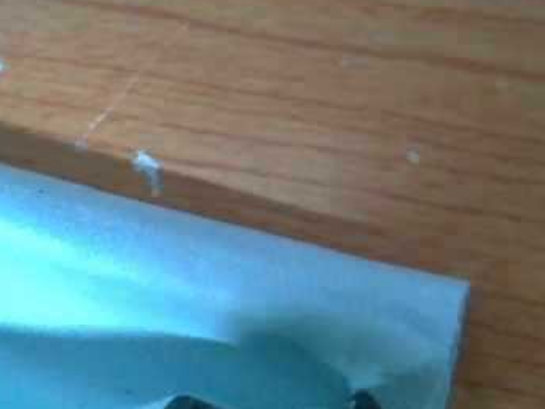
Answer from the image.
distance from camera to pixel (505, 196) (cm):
8
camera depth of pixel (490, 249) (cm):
8
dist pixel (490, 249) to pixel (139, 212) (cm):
5
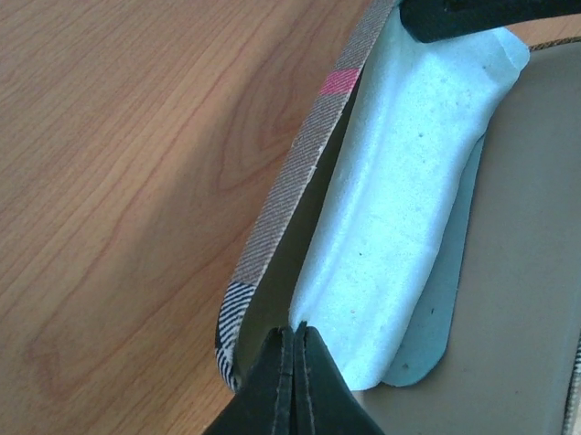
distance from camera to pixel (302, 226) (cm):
11
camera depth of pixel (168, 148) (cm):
15
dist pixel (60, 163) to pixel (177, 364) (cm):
9
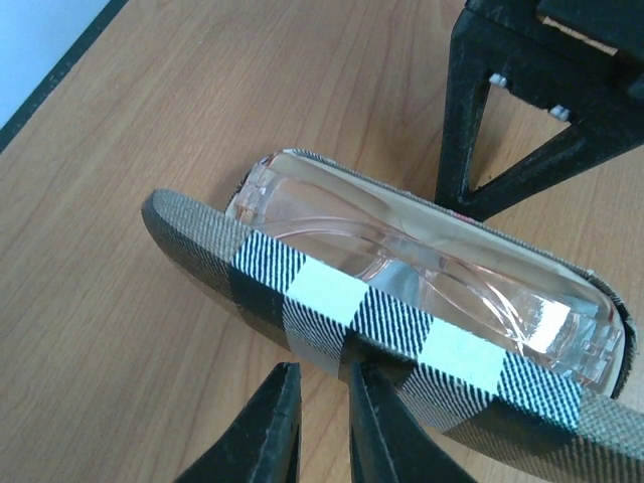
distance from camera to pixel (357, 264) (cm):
15
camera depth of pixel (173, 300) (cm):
18
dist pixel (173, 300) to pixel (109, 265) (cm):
4
